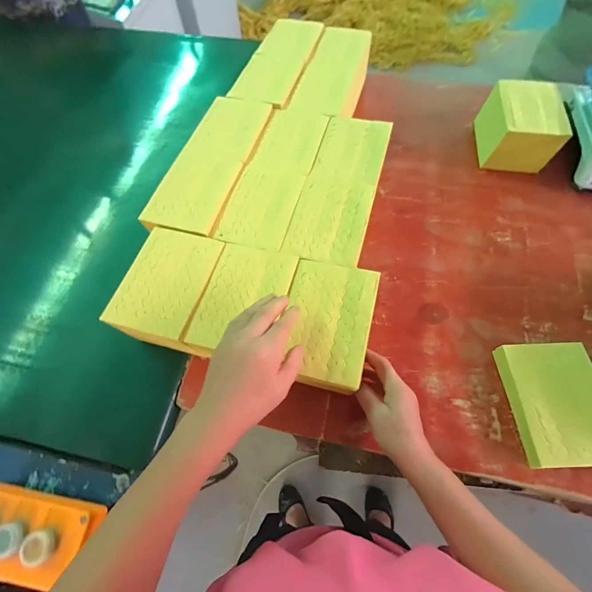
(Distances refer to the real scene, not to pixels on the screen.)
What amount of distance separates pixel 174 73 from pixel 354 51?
83.7 cm

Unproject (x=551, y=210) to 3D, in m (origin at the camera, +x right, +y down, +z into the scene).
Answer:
(0.485, -0.163, 0.606)

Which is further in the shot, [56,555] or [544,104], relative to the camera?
[544,104]

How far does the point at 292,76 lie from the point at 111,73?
2.822 ft

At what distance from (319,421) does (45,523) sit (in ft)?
1.08

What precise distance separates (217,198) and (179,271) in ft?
0.47

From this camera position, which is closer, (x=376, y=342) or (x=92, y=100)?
(x=376, y=342)

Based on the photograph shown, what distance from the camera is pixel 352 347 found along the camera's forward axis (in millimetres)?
395

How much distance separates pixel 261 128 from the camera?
1.917 ft

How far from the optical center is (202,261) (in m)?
0.46

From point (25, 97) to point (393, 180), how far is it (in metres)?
1.91

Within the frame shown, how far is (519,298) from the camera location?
533 millimetres

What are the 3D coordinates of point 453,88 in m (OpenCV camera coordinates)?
(0.402, -0.530, 0.814)

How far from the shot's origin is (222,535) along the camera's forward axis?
3.463ft

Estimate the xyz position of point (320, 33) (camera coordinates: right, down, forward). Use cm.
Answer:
(5.6, -59.4, 72.3)

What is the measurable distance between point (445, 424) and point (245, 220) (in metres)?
0.42

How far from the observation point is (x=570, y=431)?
417 mm

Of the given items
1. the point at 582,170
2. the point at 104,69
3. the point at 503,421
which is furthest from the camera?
the point at 104,69

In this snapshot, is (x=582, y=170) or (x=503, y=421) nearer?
(x=503, y=421)

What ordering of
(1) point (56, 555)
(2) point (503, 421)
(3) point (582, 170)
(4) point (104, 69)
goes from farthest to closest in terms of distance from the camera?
(4) point (104, 69) > (3) point (582, 170) > (2) point (503, 421) > (1) point (56, 555)

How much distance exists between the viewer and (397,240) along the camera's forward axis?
59.6cm

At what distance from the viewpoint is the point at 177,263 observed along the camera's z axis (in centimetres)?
45.7

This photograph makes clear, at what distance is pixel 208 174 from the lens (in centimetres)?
53.2
